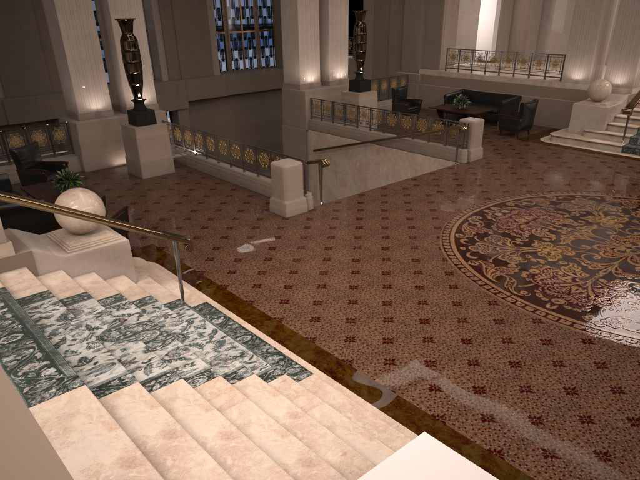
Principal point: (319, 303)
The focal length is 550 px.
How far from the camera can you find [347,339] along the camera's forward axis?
5.58m

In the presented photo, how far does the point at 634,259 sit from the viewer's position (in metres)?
7.16

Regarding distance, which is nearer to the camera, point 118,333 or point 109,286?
point 118,333

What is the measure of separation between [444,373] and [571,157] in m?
8.68

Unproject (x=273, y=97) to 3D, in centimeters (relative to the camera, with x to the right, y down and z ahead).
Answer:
(-188, -830, 2224)

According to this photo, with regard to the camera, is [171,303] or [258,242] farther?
[258,242]

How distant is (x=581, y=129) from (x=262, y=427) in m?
12.3

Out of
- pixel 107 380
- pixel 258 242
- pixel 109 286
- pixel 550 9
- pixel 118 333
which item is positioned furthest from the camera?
pixel 550 9

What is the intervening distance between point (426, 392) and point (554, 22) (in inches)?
751

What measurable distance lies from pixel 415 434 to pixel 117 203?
7.25 meters

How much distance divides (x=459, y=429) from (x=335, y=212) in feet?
17.2

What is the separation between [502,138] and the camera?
43.9 ft

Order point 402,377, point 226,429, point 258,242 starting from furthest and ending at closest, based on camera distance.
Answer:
1. point 258,242
2. point 402,377
3. point 226,429

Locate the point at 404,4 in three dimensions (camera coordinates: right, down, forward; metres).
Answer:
(2.58, -9.17, 16.89)

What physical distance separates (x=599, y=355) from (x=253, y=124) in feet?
63.1

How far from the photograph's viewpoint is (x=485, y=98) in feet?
50.5

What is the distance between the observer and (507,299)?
247 inches

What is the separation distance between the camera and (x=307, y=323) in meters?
5.86

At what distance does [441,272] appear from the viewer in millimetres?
6901

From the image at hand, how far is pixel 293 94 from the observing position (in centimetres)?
1464

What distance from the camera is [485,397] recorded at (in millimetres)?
4730

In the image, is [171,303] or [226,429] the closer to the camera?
[226,429]

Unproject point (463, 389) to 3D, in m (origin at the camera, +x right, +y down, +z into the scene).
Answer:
(1.26, 0.76, 4.82)
